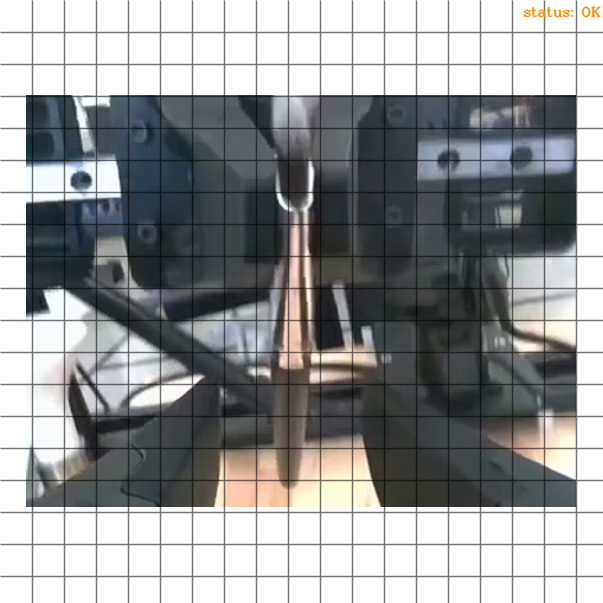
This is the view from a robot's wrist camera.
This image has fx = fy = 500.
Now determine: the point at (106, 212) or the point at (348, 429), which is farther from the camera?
point at (348, 429)
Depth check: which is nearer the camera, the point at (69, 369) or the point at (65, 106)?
point at (65, 106)
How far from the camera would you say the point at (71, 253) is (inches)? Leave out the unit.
5.8
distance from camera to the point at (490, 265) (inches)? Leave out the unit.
15.1
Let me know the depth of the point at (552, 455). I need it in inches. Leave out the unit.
14.4
